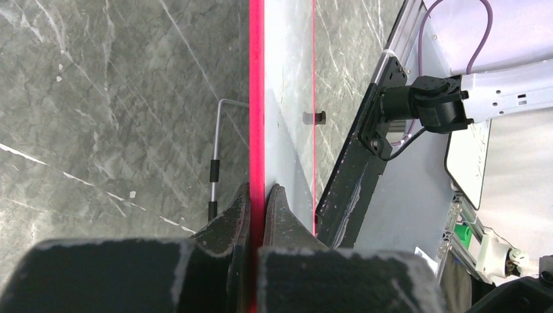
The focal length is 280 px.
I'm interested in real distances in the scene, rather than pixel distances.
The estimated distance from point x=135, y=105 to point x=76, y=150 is 68 millimetres.
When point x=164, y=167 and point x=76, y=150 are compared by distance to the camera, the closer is point x=76, y=150.
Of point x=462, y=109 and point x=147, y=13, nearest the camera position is point x=147, y=13.
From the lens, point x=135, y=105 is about 282 millimetres away.
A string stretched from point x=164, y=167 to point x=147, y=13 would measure 159 millimetres.
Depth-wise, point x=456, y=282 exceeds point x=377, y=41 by 352 millimetres.
